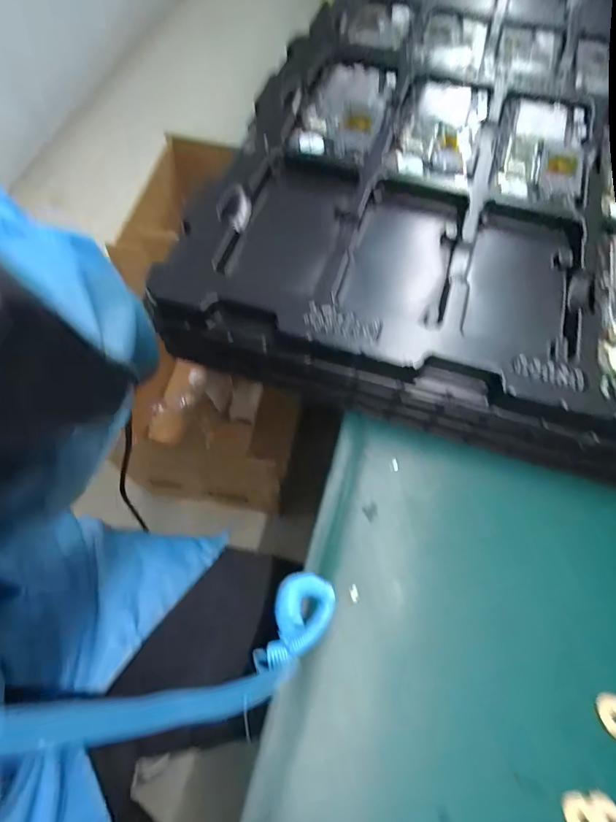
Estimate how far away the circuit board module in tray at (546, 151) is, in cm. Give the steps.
Edges: (548, 100), (536, 201)
Actual size: about 7.8 cm
Size in pixels = sqrt((548 - 536)^2 + (201 - 100)^2) = 102 px
Focal length: about 430 px
Distance from the camera = focal length * actual size / size in pixels = 430 * 7.8 / 102 = 32.9 cm
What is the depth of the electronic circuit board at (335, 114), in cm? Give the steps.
Edges: (362, 64), (320, 157)
Actual size: about 8.1 cm
Size in pixels = sqrt((362 - 320)^2 + (157 - 64)^2) = 102 px
Distance from the camera = focal length * actual size / size in pixels = 430 * 8.1 / 102 = 34.1 cm
